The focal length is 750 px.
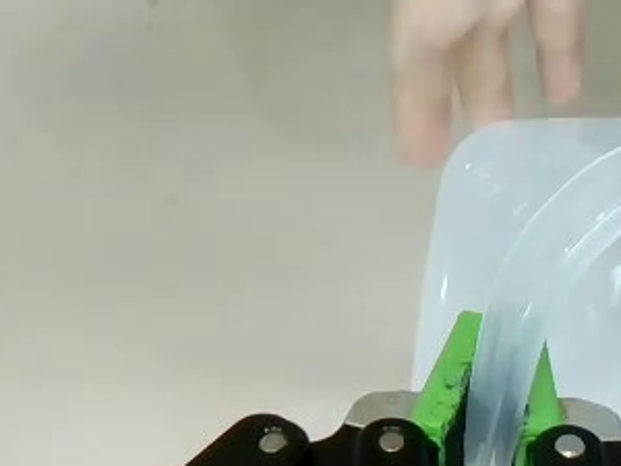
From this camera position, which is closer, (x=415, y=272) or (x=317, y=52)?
(x=317, y=52)

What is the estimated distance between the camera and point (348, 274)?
0.371 meters

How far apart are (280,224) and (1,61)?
0.150 metres

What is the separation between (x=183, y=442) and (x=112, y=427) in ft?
0.129

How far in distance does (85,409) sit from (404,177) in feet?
0.685

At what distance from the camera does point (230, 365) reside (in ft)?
1.265

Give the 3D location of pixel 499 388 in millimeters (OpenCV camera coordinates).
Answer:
(34, 29, 132)

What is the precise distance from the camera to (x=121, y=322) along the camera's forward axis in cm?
36.9

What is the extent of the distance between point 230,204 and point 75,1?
0.116m

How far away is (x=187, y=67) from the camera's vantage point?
0.322 meters

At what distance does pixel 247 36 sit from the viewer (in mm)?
319

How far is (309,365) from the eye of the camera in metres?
0.390

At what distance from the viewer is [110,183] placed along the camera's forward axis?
1.113ft

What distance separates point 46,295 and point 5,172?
0.211 feet

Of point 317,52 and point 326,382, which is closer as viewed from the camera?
point 317,52

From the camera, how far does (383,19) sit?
1.058ft

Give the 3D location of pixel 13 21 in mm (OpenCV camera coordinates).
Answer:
(-133, -88, 305)

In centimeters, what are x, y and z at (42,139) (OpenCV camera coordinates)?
(-12.3, -4.0, 32.7)

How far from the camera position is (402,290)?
37.9 centimetres

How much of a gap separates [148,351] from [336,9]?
0.630 ft

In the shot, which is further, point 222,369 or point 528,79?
point 222,369
